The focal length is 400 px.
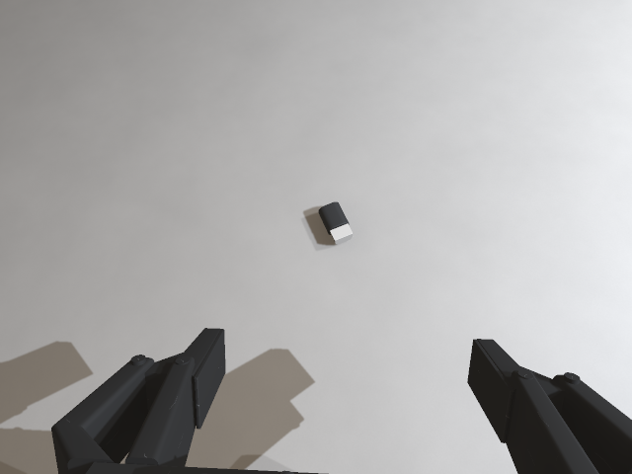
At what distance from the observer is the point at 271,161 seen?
0.989 feet

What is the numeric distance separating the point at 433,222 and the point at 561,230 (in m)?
0.080

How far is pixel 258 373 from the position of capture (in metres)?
0.233

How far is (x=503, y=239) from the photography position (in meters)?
0.256

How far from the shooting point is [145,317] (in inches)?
10.04

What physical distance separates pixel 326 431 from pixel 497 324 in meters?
0.116

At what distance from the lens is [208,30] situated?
37.8cm

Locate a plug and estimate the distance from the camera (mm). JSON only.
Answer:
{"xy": [336, 222], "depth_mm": 260}

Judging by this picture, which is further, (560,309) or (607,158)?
(607,158)

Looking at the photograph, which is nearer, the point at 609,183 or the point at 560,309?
the point at 560,309

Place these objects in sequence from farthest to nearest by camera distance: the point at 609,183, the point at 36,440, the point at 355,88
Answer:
1. the point at 355,88
2. the point at 609,183
3. the point at 36,440

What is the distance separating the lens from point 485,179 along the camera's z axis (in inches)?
10.90

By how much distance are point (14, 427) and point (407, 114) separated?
1.094ft

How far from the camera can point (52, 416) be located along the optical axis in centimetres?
23.3

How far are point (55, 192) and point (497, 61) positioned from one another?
368 millimetres

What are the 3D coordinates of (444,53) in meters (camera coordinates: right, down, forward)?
(0.109, -0.155, 0.335)

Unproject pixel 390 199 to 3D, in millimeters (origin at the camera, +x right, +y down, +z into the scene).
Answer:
(52, -26, 277)

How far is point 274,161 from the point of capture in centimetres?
30.1
